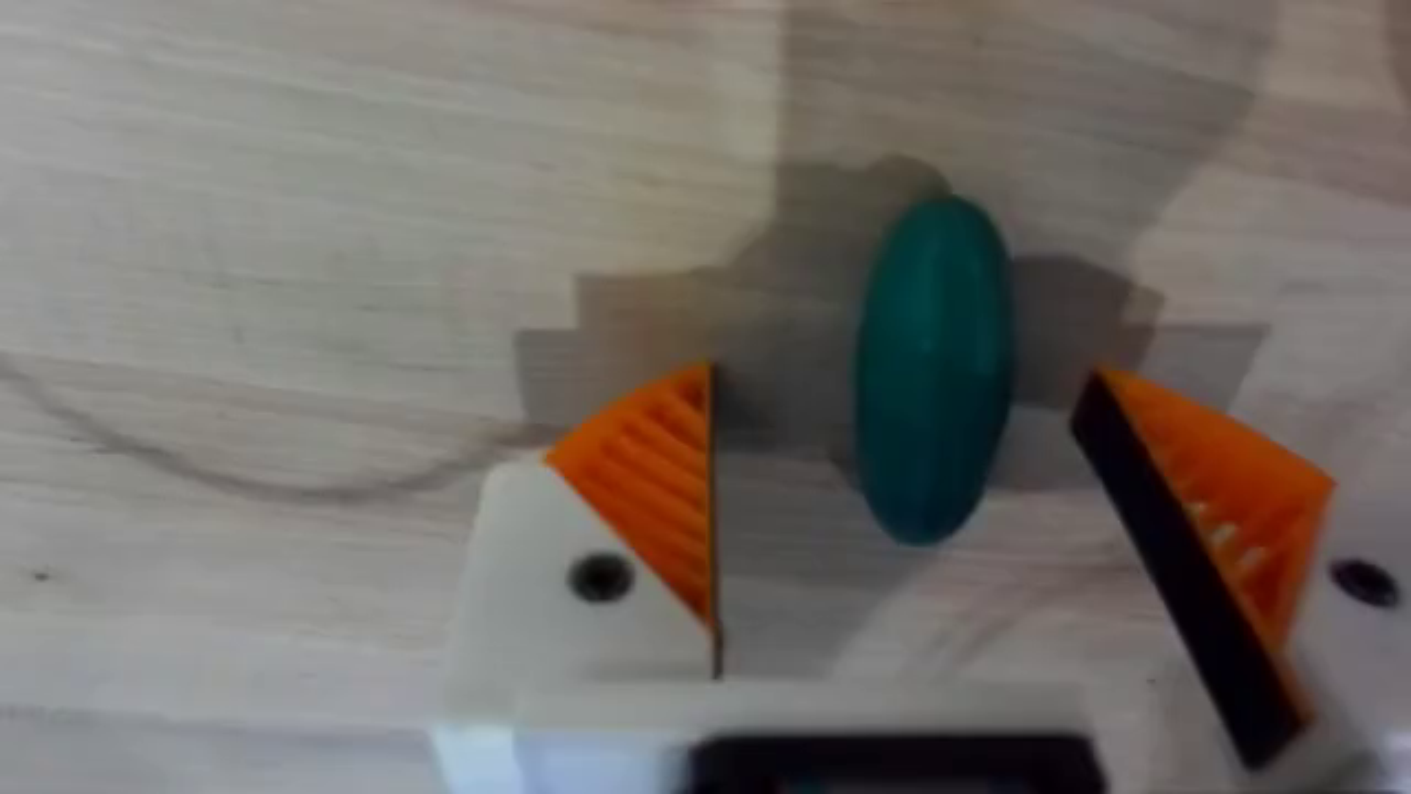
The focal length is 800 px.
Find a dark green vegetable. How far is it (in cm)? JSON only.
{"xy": [933, 373], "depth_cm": 16.1}
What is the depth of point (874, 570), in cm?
22.4
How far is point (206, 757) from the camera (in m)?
0.249
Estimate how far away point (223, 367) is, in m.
0.184
